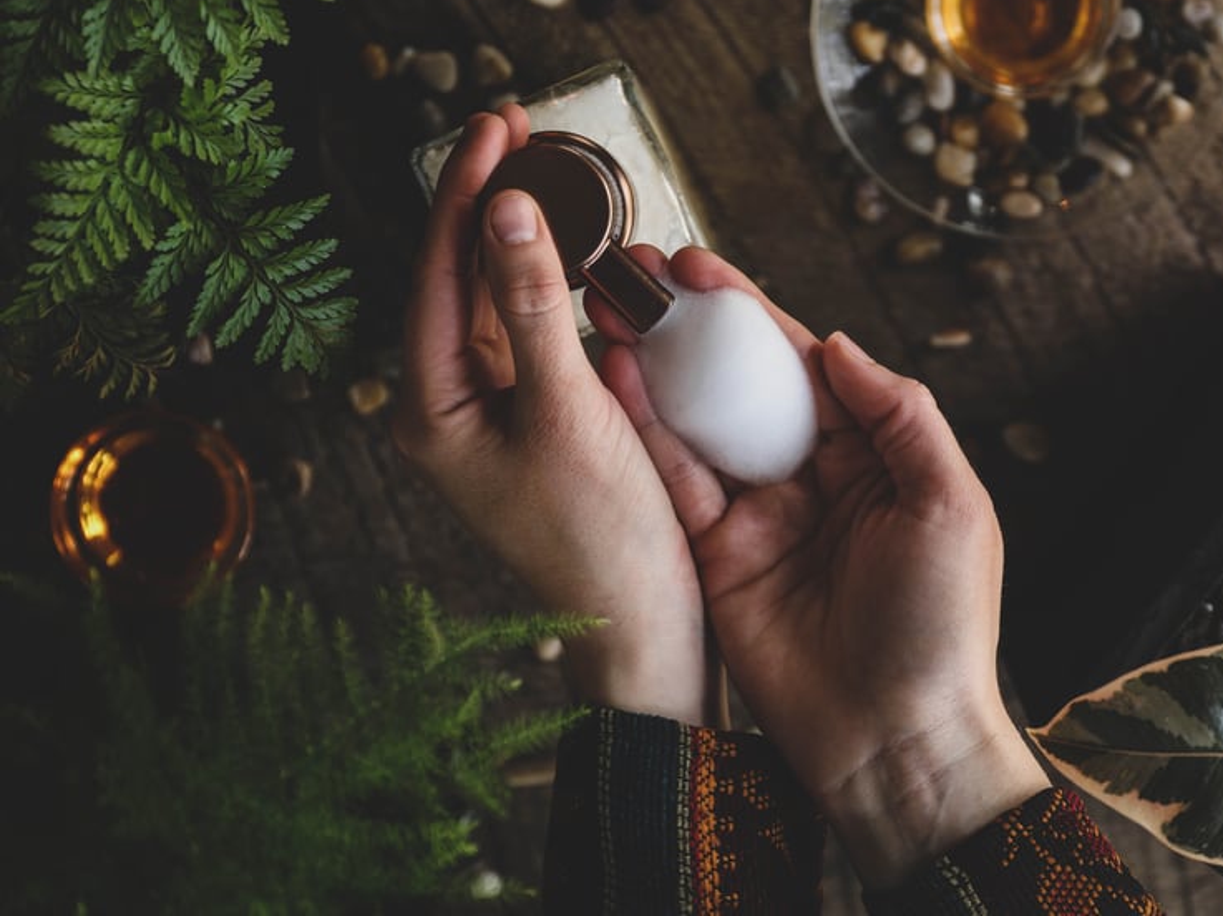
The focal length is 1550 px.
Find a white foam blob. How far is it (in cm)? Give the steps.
Position in the image: (730, 385)
Opposite edges: (671, 286), (792, 475)
Size in the image = √((792 - 671)² + (475 - 286)²) = 224 px
Actual size ≈ 7.0 cm
Distance = focal length × actual size / size in the image = 1550 × 7.0 / 224 = 48.4 cm
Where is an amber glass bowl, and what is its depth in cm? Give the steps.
Position in the image: (151, 506)
Opposite edges: (52, 508), (253, 506)
Size in the image = √((253 - 52)² + (508 - 506)²) = 201 px
Actual size ≈ 6.7 cm
Distance = focal length × actual size / size in the image = 1550 × 6.7 / 201 = 51.7 cm
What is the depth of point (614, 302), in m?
0.476
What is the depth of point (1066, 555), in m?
0.575
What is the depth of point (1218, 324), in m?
0.583
